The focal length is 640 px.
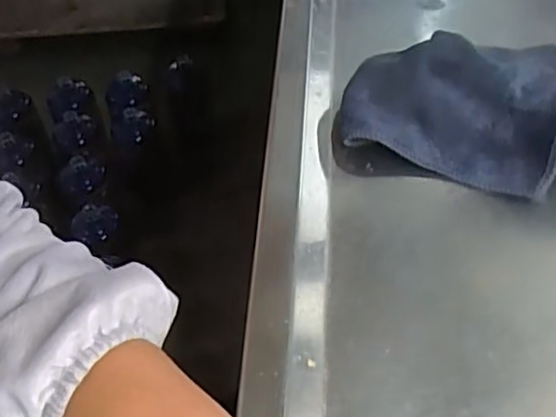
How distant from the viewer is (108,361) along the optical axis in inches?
10.56

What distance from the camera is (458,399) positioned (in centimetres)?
33.2

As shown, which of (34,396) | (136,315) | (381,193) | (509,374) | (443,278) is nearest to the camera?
(34,396)

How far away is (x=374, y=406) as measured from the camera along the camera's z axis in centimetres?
32.6

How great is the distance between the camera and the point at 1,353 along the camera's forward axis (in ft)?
0.858

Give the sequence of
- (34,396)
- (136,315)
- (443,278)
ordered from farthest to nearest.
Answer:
(443,278) → (136,315) → (34,396)

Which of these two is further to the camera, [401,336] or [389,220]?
[389,220]

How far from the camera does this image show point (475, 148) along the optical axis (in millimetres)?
429

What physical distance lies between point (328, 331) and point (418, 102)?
0.180 meters

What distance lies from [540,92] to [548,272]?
4.67 inches

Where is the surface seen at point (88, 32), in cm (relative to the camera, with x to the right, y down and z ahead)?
(-46.8, -43.3, 160.8)

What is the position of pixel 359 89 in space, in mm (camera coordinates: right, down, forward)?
(58, -85, 460)

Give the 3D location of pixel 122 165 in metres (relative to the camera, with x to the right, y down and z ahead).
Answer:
(-0.258, -0.070, 1.075)

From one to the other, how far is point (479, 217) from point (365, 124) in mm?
98

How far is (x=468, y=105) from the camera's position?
1.417 ft

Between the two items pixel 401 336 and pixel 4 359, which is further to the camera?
pixel 401 336

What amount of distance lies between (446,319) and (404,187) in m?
0.101

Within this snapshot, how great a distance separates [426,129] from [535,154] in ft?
0.236

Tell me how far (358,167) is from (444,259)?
0.292ft

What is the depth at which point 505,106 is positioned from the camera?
0.426 meters

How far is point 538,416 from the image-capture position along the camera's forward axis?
326 mm

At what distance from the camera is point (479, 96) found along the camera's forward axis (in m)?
0.429
